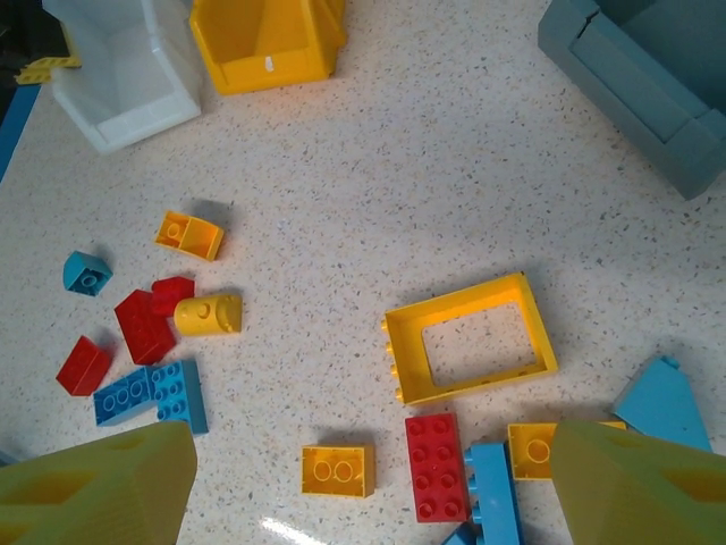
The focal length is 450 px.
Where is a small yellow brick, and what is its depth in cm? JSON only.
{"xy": [337, 470], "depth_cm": 30.1}
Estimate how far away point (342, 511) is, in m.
0.313
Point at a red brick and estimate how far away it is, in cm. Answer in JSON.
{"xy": [437, 466], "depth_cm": 28.0}
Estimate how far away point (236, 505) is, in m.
0.343
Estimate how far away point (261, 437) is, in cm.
35.0
